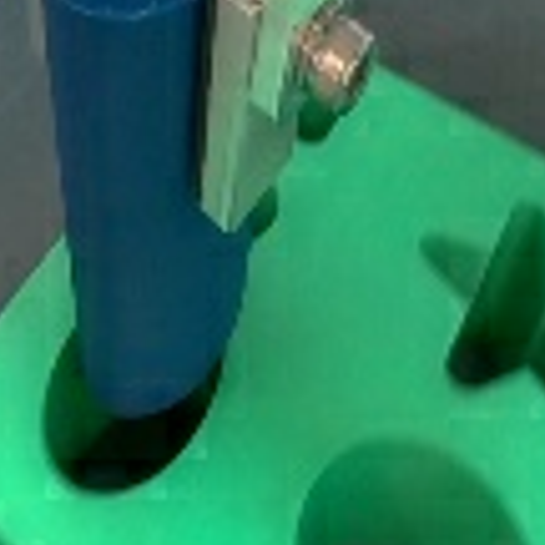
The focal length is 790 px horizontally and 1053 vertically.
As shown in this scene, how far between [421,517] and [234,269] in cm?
8.1

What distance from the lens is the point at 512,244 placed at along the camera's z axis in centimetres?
24.2

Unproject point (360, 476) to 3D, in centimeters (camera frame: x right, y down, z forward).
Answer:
(2.1, 3.8, 20.4)

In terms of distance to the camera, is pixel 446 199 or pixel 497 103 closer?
pixel 446 199

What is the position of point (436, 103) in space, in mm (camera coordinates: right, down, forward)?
(49, -39, 255)

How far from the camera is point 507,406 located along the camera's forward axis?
0.205 metres

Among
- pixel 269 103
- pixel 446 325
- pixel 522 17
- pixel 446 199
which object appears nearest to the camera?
pixel 269 103

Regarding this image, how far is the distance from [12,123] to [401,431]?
0.182 metres

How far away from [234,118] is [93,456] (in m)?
0.129

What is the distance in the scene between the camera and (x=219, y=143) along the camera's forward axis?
0.403 feet

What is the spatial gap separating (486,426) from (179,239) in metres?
0.095

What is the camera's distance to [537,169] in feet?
0.806

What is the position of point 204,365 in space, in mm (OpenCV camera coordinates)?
(-16, 16, 179)

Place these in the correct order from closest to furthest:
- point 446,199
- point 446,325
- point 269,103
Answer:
1. point 269,103
2. point 446,325
3. point 446,199

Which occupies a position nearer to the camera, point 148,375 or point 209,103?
point 209,103

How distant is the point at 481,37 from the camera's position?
1.021 feet

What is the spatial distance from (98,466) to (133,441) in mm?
12

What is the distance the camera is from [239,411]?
195 millimetres

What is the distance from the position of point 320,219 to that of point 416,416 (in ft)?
0.165

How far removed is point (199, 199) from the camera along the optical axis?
138 mm

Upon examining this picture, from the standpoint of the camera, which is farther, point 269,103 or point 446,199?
point 446,199

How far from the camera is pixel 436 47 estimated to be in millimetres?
317

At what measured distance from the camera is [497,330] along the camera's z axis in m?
0.257
